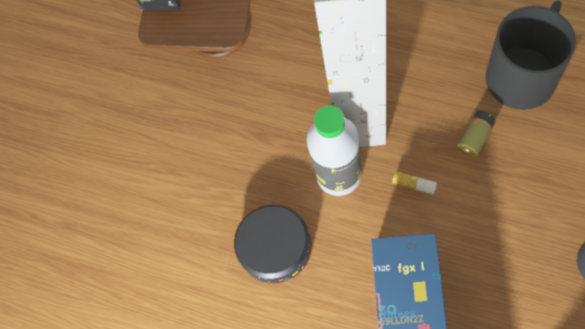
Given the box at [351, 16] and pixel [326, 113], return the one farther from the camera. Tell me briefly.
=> Pixel [326, 113], by depth.
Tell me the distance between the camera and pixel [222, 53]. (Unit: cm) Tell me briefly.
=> Close to 86.7 centimetres.
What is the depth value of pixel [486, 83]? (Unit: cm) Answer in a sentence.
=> Pixel [486, 83] sits about 80.8 centimetres away.
